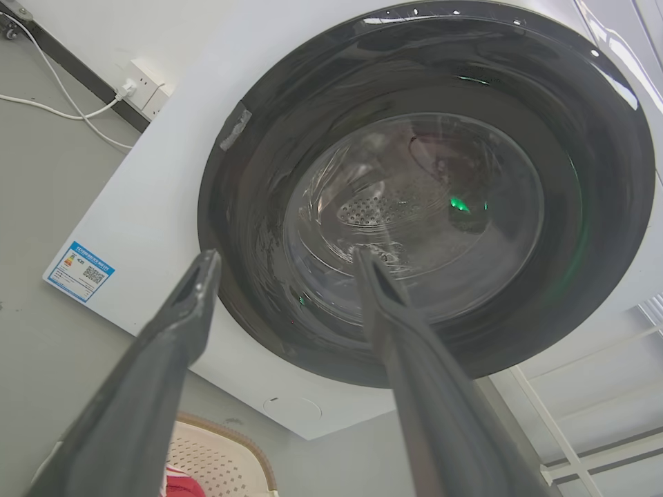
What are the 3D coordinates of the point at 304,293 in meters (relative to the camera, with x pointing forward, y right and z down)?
(0.472, -0.038, 0.063)

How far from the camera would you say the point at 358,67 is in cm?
30.0

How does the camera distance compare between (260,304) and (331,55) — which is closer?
(331,55)

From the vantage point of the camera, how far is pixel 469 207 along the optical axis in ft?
1.461

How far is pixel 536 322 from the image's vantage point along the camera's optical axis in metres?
0.466

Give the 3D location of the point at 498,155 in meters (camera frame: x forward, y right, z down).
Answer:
(0.385, 0.182, -0.102)

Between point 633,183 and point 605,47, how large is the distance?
0.137m

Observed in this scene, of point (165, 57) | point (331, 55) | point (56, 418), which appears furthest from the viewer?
point (165, 57)

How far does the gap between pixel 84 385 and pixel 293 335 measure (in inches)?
13.06

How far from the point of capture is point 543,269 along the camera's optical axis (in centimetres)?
43.6

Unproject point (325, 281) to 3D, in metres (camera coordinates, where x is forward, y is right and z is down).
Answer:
(0.493, -0.009, 0.048)

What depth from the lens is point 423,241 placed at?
48.4 cm

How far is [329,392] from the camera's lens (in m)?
0.630

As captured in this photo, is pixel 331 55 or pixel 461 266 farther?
pixel 461 266

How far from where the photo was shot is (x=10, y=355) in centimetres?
42.2

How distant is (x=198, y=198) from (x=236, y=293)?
14.2 centimetres

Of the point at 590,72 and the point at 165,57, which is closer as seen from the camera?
the point at 590,72

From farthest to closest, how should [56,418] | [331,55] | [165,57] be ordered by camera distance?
[165,57], [56,418], [331,55]

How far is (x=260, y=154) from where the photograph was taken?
341 millimetres

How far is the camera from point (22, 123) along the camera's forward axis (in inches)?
25.27

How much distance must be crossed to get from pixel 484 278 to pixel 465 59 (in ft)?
0.933

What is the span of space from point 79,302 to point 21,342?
0.308 ft

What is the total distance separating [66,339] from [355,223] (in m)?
0.486
